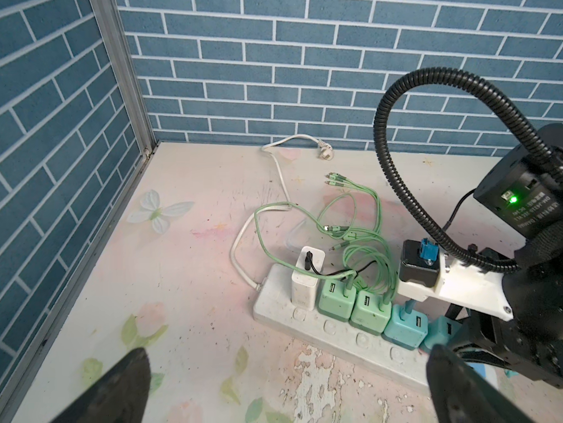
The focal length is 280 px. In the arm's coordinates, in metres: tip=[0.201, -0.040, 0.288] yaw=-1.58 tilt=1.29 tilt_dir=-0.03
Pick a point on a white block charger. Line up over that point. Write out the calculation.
White block charger: at (308, 282)
Where the gripper would land: below the image
Error right in the image ~ 0.048 m
Error up in the image ~ 0.152 m
Image right, in the arm's axes = (cos(yaw), sin(yaw)) = (cos(-1.58), sin(-1.58)) = (-0.009, -1.000)
Image up, in the arm's axes = (-sin(yaw), cos(yaw)) = (1.000, -0.009)
Move = error right * image right + error up * image up = 0.048 * (-0.009, -1.000) + 0.152 * (1.000, -0.009) = (0.152, -0.049) m
Target = tip + move = (0.201, -0.040) + (0.152, -0.049) = (0.353, -0.089) m
Distance to move = sqrt(0.152**2 + (-0.049)**2) = 0.160 m
Lined up already (within 0.02 m)? 0.160 >= 0.02, so no
